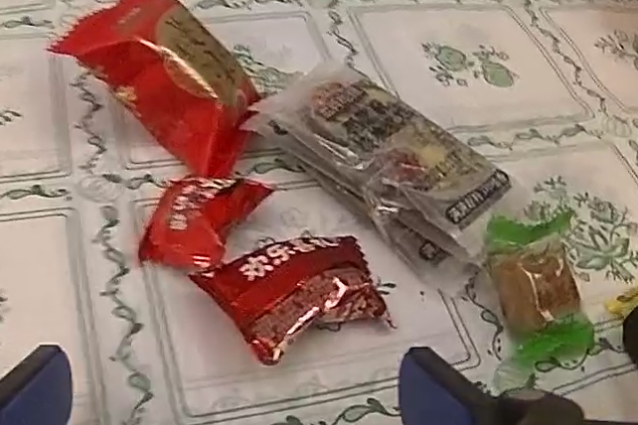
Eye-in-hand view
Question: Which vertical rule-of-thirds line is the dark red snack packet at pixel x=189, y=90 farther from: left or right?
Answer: right

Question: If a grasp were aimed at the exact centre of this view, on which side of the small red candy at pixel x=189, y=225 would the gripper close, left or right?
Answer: right

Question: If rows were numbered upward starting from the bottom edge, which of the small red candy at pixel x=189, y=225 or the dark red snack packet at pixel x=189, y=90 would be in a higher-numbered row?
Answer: the dark red snack packet

